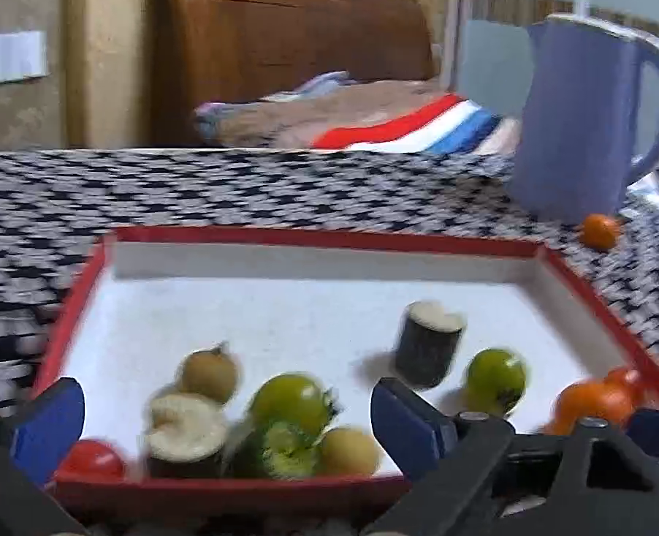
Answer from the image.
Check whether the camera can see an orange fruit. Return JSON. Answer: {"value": true}
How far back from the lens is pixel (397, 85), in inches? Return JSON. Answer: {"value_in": 76.3}
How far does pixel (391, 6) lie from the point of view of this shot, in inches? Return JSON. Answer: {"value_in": 87.6}
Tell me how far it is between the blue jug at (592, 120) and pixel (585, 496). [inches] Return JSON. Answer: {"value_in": 23.4}
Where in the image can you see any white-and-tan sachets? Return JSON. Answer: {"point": null}
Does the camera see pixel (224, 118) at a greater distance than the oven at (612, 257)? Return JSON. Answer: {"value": null}
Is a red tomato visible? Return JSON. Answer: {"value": true}
